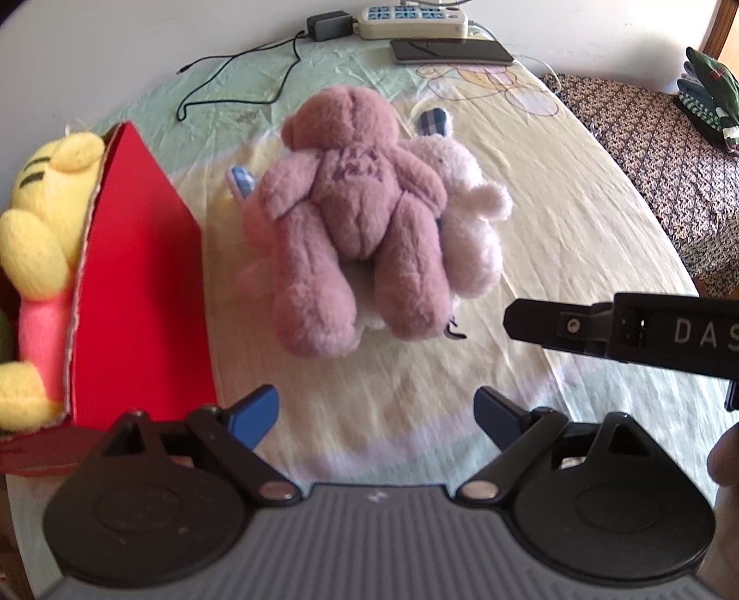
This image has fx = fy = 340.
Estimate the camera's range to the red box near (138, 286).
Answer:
around 150mm
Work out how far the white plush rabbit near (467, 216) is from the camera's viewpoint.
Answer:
around 184mm
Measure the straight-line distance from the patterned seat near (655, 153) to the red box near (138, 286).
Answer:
around 797mm
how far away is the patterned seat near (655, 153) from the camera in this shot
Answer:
around 465mm
